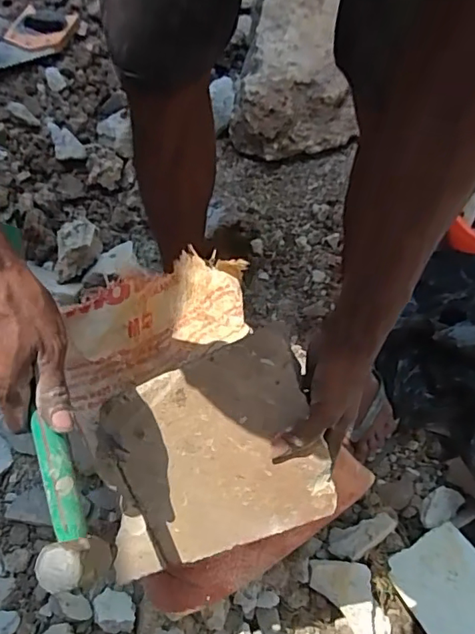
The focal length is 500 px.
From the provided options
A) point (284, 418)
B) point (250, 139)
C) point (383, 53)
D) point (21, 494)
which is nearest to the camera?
point (284, 418)

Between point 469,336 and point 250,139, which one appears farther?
point 250,139

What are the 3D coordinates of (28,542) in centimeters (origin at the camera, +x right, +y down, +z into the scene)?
(-34.3, 36.9, 73.2)

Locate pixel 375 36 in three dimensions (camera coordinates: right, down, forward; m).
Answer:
(0.132, -0.267, 0.631)

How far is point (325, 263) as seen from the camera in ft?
3.709

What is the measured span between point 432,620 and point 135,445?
22.44 inches

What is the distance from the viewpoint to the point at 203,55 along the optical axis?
0.650 meters

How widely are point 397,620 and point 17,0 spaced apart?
1594 mm

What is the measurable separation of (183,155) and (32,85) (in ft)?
2.191

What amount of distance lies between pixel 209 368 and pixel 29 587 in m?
0.513

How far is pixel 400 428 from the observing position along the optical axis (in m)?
0.909

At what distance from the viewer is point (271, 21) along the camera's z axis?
127.2 cm

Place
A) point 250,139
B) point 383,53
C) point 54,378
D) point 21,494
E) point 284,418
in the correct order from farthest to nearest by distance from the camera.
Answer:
point 250,139, point 21,494, point 383,53, point 284,418, point 54,378

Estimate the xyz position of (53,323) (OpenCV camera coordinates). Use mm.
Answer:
(-138, 7, 371)

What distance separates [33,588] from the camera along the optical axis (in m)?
0.690

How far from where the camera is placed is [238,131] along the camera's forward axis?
4.139 feet

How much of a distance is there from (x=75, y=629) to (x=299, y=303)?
739 mm

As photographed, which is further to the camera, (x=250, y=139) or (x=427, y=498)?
(x=250, y=139)

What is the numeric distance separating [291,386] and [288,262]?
0.654m

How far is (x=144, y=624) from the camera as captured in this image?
67.6 centimetres

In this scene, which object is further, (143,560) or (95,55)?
(95,55)

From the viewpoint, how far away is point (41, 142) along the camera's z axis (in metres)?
1.155

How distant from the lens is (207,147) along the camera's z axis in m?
0.768
